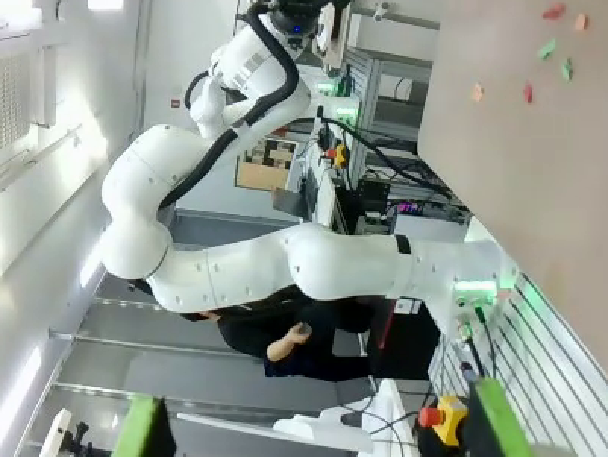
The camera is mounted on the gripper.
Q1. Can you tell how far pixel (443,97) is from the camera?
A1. 98 cm

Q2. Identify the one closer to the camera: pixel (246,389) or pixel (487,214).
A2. pixel (487,214)

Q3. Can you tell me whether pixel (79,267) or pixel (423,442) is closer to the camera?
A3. pixel (423,442)

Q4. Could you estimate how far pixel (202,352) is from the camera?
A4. 396 cm

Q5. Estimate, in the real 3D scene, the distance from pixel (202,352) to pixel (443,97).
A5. 336 cm

